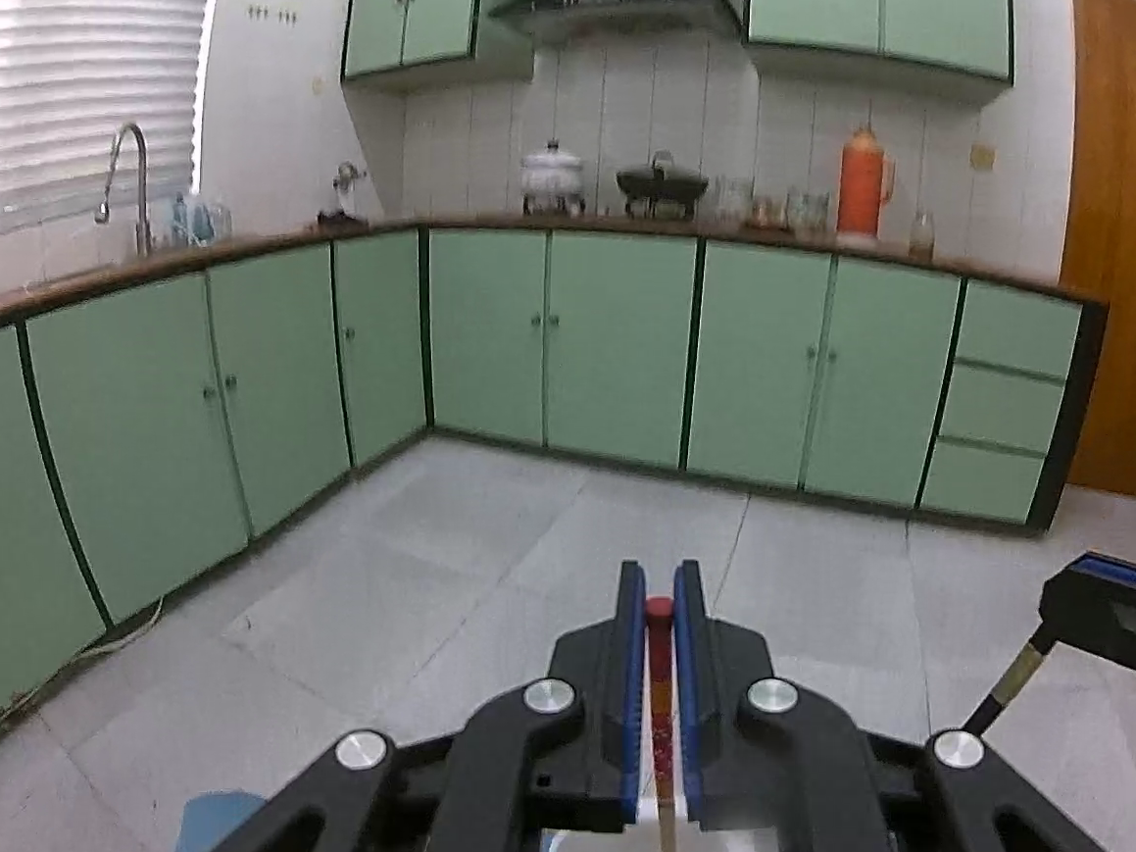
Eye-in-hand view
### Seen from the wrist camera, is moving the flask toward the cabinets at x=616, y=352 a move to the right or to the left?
left

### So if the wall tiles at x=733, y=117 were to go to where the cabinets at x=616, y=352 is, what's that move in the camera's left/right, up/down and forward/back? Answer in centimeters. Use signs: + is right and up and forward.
(-39.4, -89.0, -15.2)

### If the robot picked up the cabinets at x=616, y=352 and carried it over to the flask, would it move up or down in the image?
up

